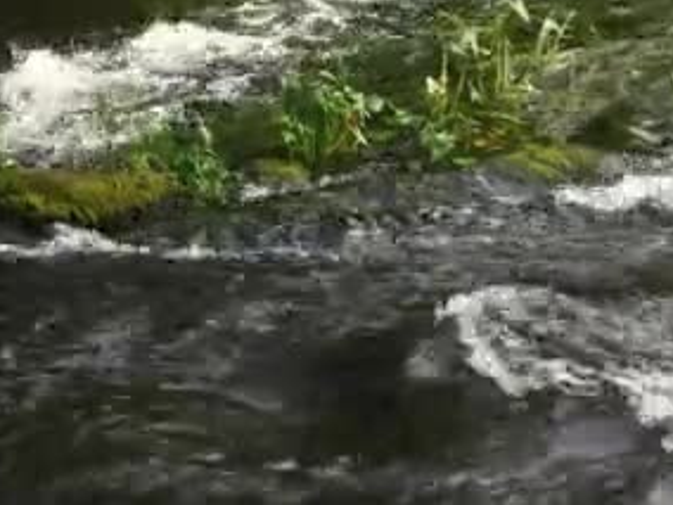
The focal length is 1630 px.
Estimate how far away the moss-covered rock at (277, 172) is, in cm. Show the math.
Edges: (251, 169), (309, 177)
Actual span ≈ 28.2 cm
Span in pixels = √((309 - 251)² + (177 - 169)²) = 59 px
Distance from the camera = focal length · actual span / span in pixels = 1630 · 28.2 / 59 = 779.1 cm
